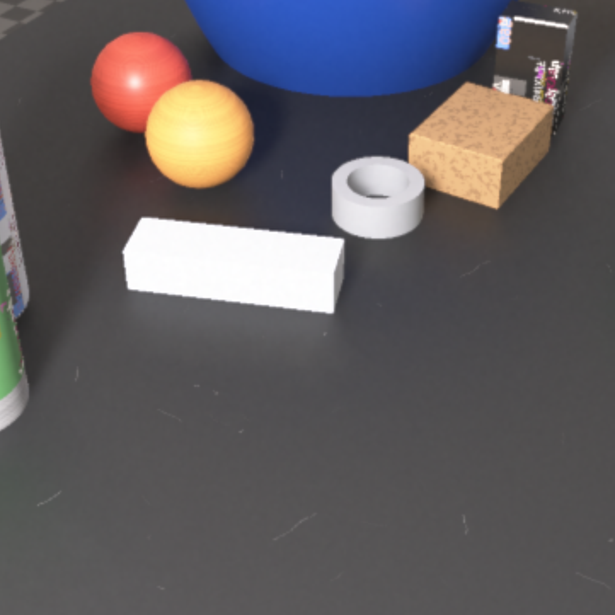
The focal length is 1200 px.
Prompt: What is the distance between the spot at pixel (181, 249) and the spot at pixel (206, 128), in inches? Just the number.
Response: 3

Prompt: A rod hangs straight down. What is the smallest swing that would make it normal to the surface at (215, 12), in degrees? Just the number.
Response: 71

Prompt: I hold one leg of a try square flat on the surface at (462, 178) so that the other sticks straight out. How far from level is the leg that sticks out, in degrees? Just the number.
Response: 0

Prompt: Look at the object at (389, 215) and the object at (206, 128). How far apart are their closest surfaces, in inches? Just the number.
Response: 2

